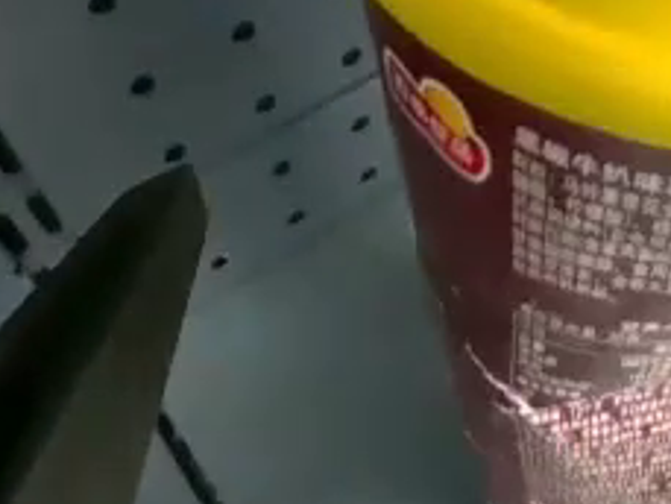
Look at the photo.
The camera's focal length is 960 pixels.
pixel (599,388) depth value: 95 mm
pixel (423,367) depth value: 272 mm
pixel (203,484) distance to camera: 266 mm
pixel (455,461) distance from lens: 257 mm
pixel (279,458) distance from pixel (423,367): 46 mm
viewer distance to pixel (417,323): 279 mm
